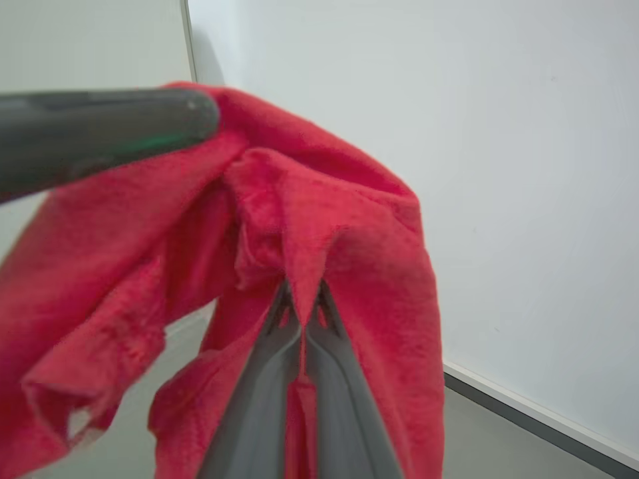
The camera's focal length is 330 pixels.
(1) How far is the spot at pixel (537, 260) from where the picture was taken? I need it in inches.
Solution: 15.9in
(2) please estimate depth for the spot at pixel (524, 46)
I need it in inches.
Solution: 14.3in
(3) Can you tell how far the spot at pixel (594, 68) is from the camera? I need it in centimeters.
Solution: 33.6cm
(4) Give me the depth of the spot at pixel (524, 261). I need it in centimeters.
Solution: 41.4cm
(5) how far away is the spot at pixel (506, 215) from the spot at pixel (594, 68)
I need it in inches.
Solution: 6.7in
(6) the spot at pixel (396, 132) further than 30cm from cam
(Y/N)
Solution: Y
